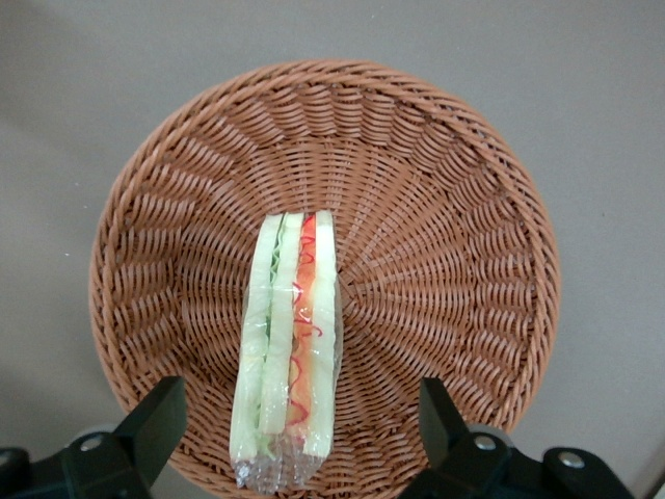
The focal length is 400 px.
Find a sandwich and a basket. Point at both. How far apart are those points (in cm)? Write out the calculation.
Sandwich: at (289, 348), depth ≈ 20.8 cm
Basket: at (436, 208), depth ≈ 28.5 cm
Offset across the image ≈ 12.5 cm
Depth offset = 28.5 - 20.8 = 7.7 cm
Straight-line distance = √(offset across the image² + depth offset²) = √(12.5² + 7.7²) = 14.7 cm
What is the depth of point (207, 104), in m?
0.239
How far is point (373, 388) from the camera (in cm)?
29.9
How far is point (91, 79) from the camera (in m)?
0.286
